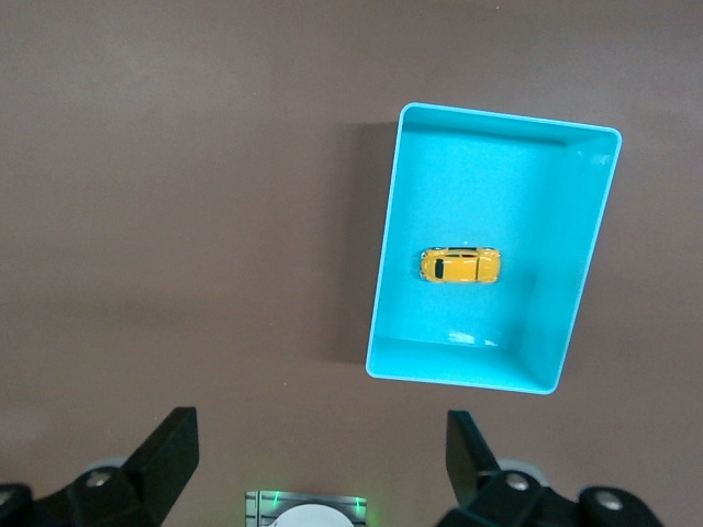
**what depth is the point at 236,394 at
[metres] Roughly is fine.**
0.64 m

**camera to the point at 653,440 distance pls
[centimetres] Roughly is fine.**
66 cm

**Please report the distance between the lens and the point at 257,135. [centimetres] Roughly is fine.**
55 cm

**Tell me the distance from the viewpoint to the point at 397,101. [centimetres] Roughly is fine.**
54 cm

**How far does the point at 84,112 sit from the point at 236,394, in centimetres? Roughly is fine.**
44 cm

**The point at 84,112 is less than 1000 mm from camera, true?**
yes

